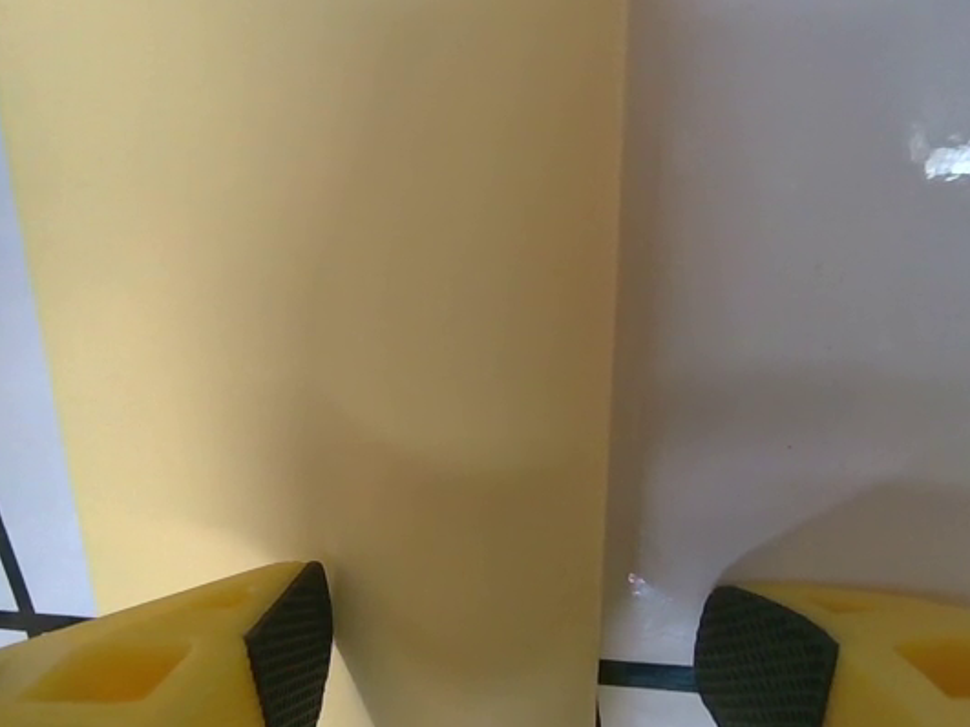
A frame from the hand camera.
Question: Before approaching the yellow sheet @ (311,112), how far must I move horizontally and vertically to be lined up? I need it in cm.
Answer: 2.4 cm to the left and 5.9 cm up to line up with the yellow sheet @ (311,112).

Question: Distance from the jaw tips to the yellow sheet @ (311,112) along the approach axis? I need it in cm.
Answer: Approximately 1.0 cm.

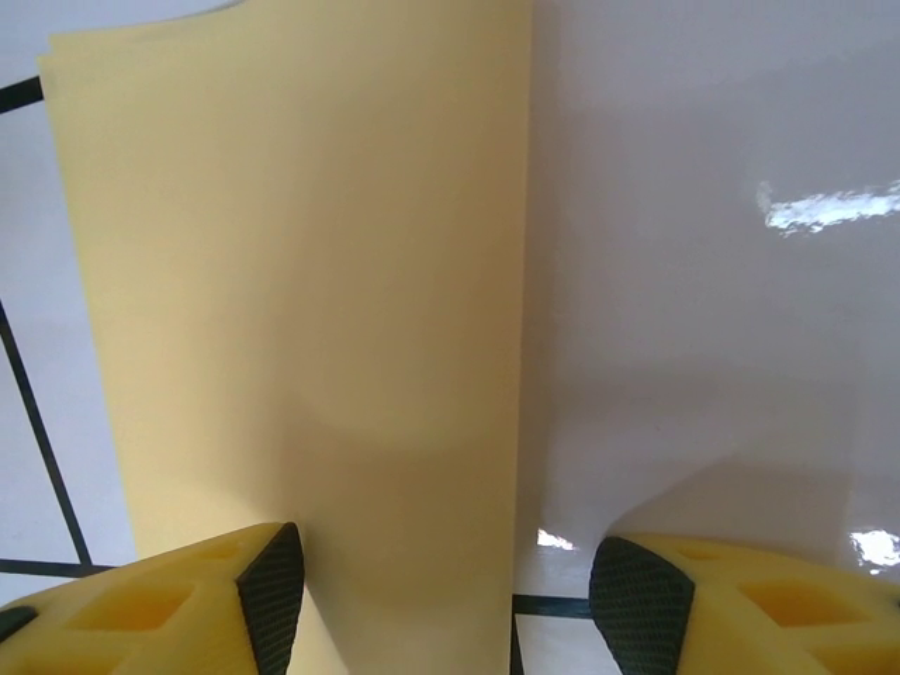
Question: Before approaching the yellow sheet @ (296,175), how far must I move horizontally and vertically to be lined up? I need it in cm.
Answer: 2.3 cm to the left and 5.9 cm up to line up with the yellow sheet @ (296,175).

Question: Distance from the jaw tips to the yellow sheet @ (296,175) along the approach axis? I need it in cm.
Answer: Approximately 1.0 cm.

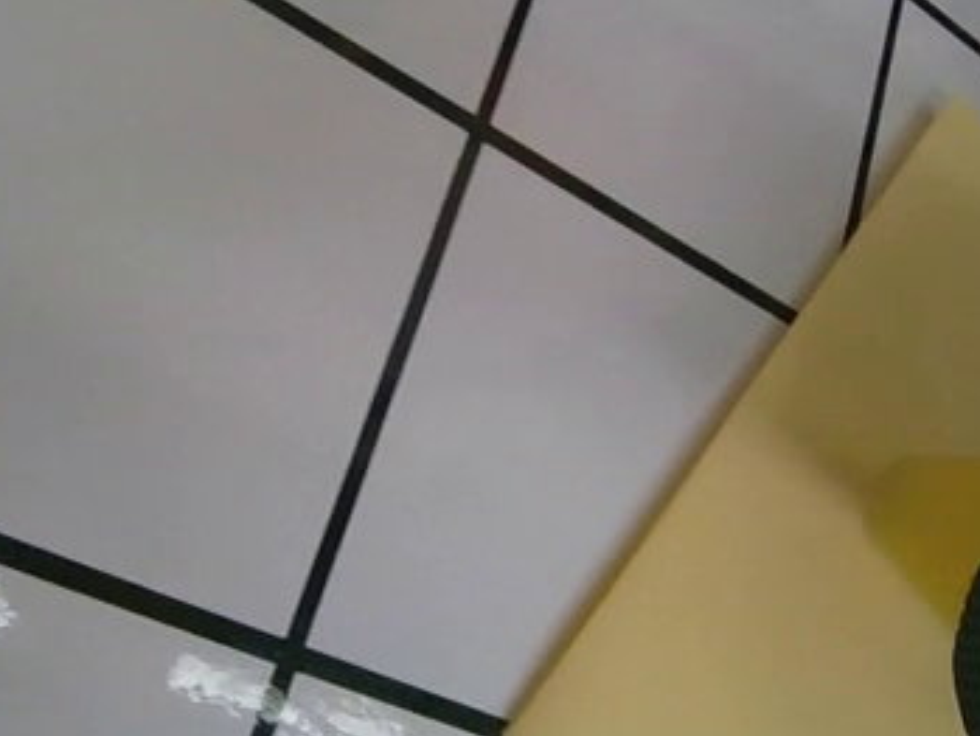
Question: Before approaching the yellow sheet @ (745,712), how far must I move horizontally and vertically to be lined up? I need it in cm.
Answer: 6.5 cm to the right and 11.6 cm down to line up with the yellow sheet @ (745,712).

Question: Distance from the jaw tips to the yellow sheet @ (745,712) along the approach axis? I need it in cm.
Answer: Approximately 8.4 cm.

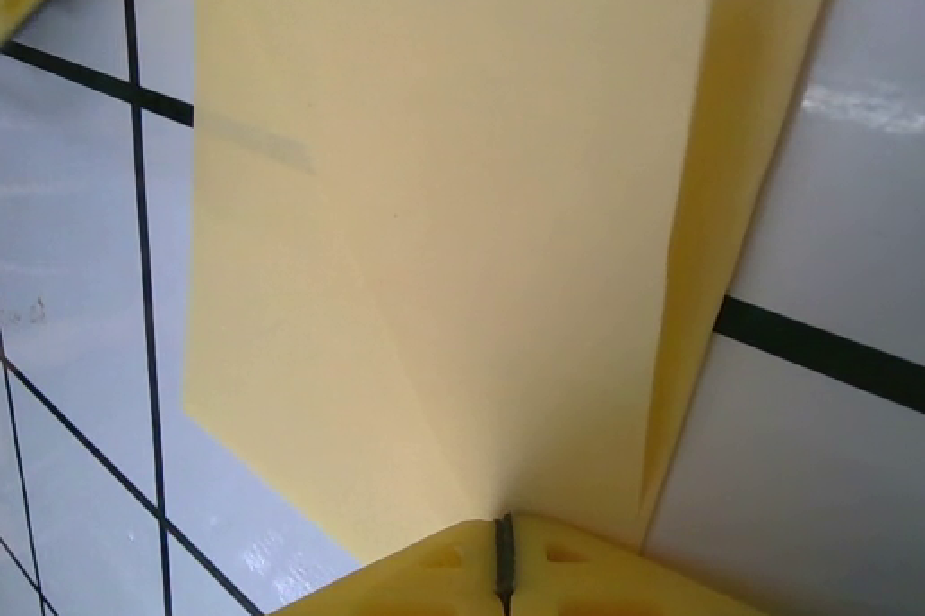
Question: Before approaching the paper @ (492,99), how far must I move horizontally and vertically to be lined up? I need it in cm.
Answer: 0.2 cm to the left and 5.7 cm up to line up with the paper @ (492,99).

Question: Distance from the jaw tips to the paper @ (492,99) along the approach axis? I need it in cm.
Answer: Approximately 1.3 cm.

